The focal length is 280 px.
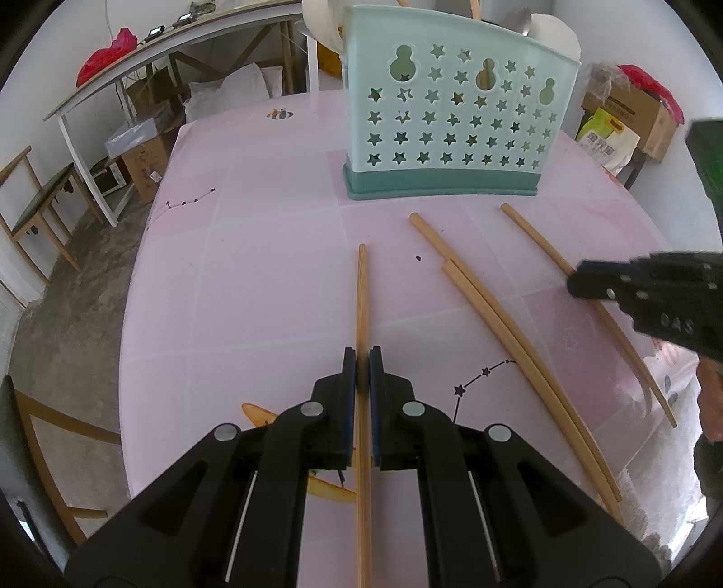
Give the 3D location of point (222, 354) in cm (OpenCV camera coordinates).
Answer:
(-7.6, 3.6, 13.2)

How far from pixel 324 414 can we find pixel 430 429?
31 mm

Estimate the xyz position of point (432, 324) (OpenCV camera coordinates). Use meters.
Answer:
(0.037, 0.020, 0.146)

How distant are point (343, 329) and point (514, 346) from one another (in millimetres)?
94

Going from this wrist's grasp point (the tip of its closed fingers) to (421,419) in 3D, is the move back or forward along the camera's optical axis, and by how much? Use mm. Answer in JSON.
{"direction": "back", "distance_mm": 58}

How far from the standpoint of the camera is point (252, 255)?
17.2 cm

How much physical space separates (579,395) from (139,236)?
4.446 feet

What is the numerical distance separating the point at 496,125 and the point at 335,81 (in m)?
1.590

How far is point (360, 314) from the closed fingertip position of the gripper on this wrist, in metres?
0.026

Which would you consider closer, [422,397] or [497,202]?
[422,397]

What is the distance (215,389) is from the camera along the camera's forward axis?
121 millimetres

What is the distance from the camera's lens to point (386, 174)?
195 millimetres

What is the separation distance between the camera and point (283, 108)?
349mm

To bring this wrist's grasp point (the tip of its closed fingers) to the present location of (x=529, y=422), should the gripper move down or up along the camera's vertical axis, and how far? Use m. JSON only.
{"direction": "down", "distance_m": 0.034}

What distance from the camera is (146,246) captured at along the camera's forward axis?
0.602 ft

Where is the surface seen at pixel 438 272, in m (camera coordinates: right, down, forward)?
(0.046, -0.009, 0.166)

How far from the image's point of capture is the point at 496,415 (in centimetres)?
11.6

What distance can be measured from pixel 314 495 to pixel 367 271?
0.409 feet

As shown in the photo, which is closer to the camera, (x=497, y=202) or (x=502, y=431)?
(x=502, y=431)

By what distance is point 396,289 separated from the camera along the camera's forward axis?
15.9cm

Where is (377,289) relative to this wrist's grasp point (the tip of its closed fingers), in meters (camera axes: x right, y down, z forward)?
(0.008, -0.034, 0.028)

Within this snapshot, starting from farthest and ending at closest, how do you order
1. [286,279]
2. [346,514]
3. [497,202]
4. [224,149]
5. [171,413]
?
[224,149]
[497,202]
[286,279]
[171,413]
[346,514]

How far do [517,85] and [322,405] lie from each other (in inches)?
8.94

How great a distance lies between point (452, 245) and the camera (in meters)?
0.181

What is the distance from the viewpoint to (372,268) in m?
0.168

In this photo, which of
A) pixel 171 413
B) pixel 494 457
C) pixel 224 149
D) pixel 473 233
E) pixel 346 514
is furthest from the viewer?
pixel 224 149

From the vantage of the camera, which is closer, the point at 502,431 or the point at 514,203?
the point at 502,431
